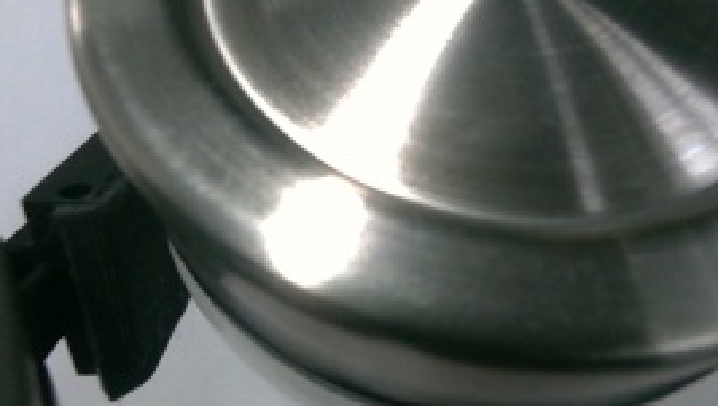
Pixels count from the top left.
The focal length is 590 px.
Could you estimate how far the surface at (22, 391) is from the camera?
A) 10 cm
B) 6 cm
B
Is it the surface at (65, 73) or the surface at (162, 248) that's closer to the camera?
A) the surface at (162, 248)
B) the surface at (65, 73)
A
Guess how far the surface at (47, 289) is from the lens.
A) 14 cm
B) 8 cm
B
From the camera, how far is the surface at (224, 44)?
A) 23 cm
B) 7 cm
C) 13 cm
B
